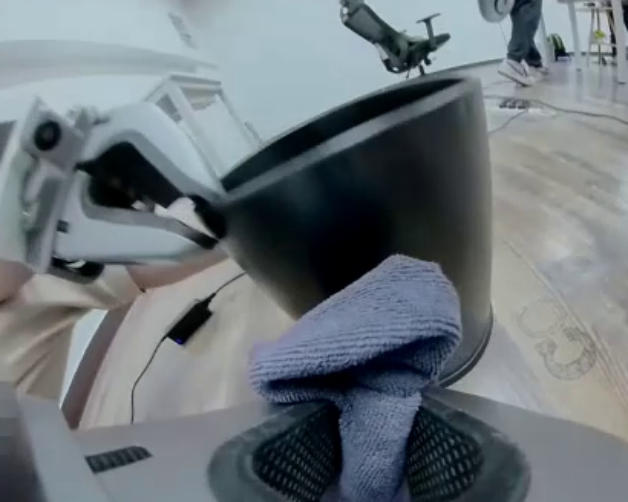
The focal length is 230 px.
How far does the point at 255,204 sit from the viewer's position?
9.0 centimetres

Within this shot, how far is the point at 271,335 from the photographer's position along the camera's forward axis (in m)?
0.403

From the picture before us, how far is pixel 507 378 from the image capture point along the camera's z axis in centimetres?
16.4

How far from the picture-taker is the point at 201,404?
1.210ft

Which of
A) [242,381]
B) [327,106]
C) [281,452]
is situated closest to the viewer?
[281,452]

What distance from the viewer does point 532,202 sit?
0.304 m

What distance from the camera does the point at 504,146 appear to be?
0.490 metres

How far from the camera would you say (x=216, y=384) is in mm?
386

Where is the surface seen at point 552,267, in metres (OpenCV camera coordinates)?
(0.318, 0.016, 0.210)

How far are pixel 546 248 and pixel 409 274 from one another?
0.341 meters

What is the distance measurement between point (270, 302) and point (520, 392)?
1.444 feet

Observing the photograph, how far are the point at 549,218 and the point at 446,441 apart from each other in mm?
423

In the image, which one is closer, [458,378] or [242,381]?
[458,378]

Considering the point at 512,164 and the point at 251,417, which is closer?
the point at 251,417

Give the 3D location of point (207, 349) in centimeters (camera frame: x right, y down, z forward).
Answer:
(-23.6, 20.5, 47.4)

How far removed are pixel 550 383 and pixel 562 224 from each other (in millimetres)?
269

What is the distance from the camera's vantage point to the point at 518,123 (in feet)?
1.837

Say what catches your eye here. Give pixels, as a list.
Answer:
- blue-grey cloth [366,351]
- bin [377,196]
